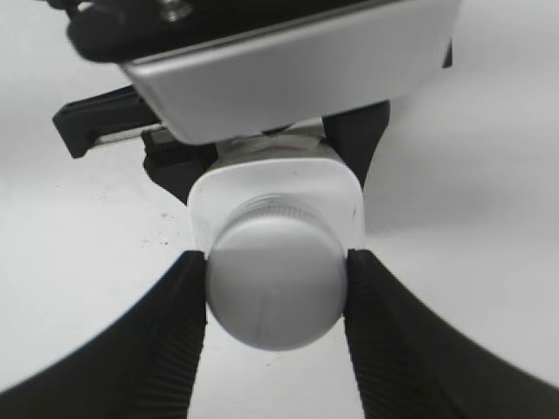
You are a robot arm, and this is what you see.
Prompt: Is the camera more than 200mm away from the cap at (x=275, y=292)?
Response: no

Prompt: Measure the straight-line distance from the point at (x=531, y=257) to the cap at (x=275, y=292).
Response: ~194mm

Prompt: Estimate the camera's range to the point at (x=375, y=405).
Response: ~94mm

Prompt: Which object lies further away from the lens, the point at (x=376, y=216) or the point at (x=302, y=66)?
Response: the point at (x=376, y=216)

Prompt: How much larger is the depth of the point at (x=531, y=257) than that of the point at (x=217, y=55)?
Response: ~157mm

